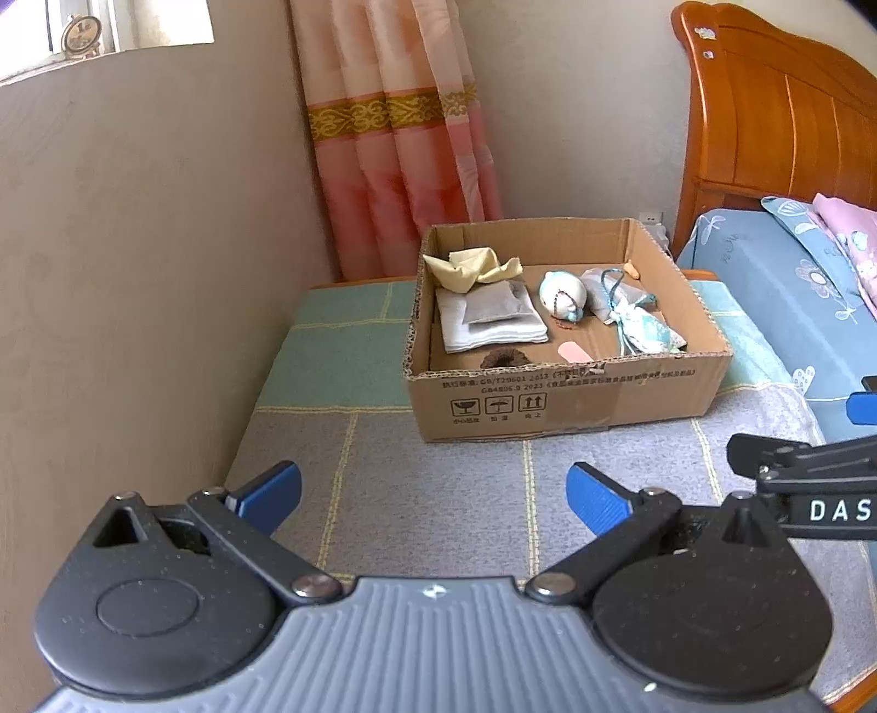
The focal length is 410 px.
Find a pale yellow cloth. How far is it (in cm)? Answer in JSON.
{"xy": [464, 268], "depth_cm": 40.0}
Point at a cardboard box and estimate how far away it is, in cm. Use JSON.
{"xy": [461, 399], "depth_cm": 28.6}
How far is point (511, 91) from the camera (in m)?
0.874
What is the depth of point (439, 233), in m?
0.455
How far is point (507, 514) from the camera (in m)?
0.275
